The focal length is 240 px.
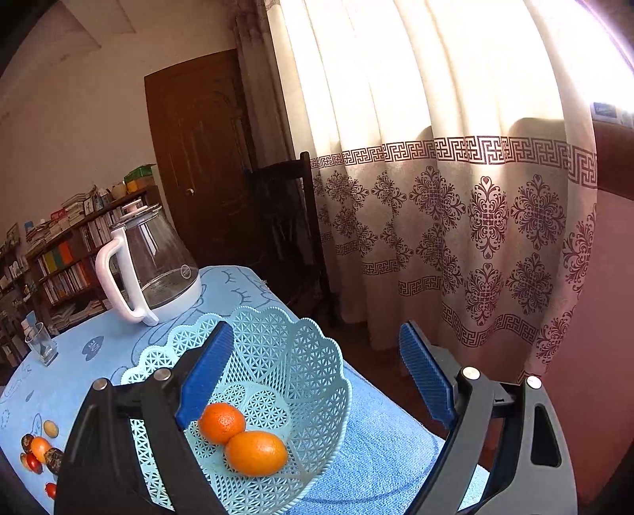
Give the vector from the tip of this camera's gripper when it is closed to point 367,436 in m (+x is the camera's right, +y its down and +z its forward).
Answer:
(0.038, 0.095, 0.013)

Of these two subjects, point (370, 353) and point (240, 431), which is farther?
point (370, 353)

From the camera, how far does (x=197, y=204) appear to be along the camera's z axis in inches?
69.31

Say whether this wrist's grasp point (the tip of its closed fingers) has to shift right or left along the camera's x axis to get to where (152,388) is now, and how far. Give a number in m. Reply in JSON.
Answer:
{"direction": "left", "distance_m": 0.056}

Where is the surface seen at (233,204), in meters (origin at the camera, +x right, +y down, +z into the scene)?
(-0.664, -0.448, 1.879)

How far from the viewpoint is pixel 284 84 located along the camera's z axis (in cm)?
102.1

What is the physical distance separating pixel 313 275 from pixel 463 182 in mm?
928

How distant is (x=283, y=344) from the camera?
223mm

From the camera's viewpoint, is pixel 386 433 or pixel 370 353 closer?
pixel 386 433

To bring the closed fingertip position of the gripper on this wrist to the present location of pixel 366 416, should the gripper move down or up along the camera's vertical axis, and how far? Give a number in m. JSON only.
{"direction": "down", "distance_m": 0.087}

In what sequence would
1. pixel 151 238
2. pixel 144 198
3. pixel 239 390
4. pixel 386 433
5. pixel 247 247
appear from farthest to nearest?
pixel 247 247, pixel 144 198, pixel 151 238, pixel 239 390, pixel 386 433

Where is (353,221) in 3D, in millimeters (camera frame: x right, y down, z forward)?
(168, -167, 1044)

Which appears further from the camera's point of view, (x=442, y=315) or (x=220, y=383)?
(x=442, y=315)

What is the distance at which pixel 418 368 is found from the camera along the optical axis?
0.087 metres

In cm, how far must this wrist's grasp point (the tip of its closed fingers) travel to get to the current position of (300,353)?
9.2

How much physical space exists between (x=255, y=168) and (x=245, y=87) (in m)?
0.668

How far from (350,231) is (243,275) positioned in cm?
66.5

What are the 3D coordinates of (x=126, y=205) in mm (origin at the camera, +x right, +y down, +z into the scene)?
(-322, -92, 319)

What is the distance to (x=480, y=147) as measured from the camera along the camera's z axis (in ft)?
0.987

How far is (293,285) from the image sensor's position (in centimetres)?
122.8

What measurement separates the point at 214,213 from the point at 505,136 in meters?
1.933

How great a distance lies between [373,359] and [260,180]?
3.382ft

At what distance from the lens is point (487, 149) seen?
11.52 inches

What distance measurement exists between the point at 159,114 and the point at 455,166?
2.076 metres

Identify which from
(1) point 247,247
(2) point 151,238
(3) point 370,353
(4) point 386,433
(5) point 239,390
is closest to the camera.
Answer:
(4) point 386,433

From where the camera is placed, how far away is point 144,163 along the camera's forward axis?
1.466 m

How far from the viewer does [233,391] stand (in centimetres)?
20.7
